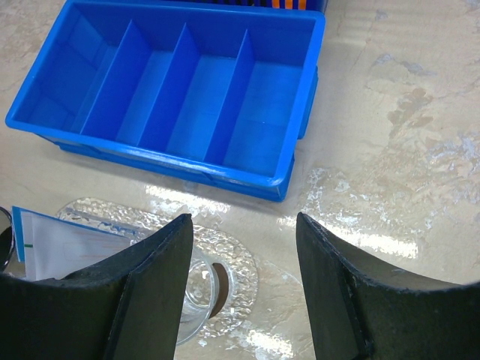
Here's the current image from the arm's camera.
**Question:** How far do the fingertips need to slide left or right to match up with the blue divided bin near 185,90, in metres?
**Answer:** Left by 0.081 metres

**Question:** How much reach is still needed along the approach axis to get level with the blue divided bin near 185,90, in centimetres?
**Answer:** Approx. 27.3 centimetres

